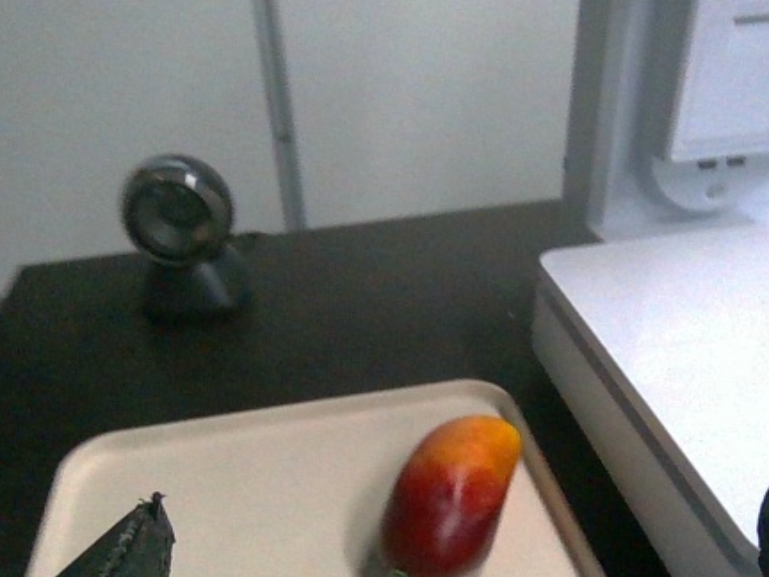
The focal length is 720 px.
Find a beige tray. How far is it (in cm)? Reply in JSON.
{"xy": [264, 570], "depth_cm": 39.5}
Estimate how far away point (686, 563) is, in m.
0.331
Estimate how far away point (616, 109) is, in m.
0.532
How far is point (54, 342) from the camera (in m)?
0.603
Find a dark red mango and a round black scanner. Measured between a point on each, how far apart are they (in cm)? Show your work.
Dark red mango: pixel (451, 494), depth ≈ 36.1 cm
Round black scanner: pixel (180, 230), depth ≈ 58.9 cm
Offset across the image ≈ 27.1 cm
Depth offset = 58.9 − 36.1 = 22.8 cm
Straight-line distance = √(offset across the image² + depth offset²) = √(27.1² + 22.8²) = 35.4 cm
